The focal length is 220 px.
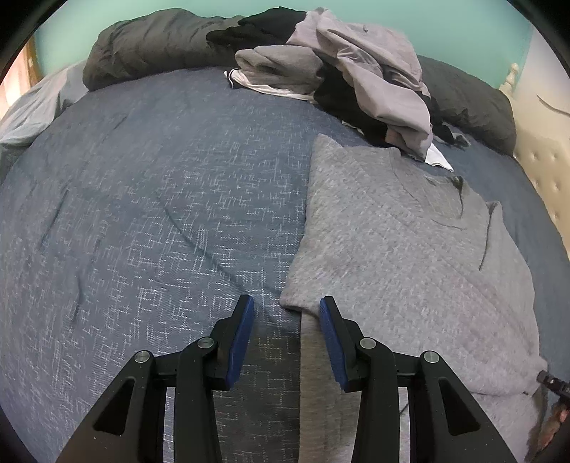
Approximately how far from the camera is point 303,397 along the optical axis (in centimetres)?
11.8

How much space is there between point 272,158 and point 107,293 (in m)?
0.229

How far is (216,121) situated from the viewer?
29.4 centimetres

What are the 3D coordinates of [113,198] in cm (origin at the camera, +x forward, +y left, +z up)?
(18.7, 19.4, 4.9)

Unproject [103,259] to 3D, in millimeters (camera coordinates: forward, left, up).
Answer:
(149, 167, -15)

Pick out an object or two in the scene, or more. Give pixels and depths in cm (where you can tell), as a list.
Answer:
- blue patterned bedspread [149, 199]: 19.5 cm
- cream tufted headboard [541, 156]
- grey sweater [398, 228]: 21.1 cm
- teal wall [106, 7]

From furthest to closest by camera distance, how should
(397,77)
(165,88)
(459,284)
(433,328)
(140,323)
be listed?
(165,88)
(397,77)
(459,284)
(433,328)
(140,323)

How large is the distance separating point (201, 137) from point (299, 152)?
0.139 metres

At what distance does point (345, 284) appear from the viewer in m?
0.164

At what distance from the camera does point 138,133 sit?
0.261m

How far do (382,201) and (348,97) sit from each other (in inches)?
9.38

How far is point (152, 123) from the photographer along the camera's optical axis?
0.923ft

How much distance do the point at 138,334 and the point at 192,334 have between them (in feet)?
0.148

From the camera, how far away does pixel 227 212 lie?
0.655 feet

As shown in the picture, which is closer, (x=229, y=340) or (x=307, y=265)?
(x=229, y=340)

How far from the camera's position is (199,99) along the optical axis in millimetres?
341

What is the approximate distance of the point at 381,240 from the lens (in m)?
0.195

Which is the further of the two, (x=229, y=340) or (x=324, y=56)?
(x=324, y=56)
